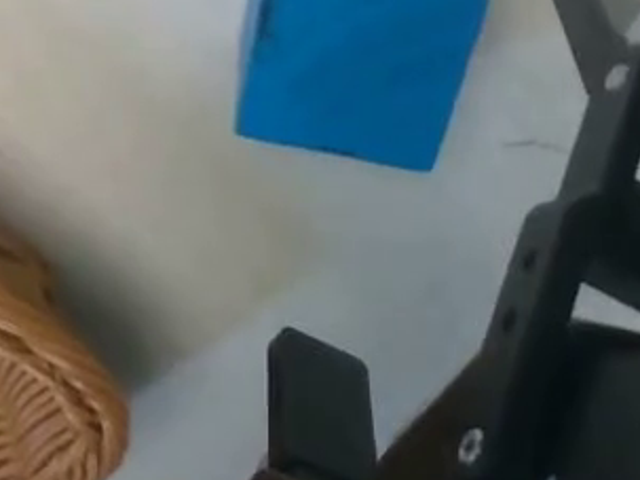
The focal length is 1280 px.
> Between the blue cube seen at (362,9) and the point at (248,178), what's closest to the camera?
The blue cube seen at (362,9) is nearer the lens.
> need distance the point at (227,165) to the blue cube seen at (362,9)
About 9.6 centimeters.
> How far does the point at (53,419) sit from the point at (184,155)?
It's about 8.4 centimeters.
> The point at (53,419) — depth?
About 36.4 centimeters.
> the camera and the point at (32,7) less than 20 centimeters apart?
No.
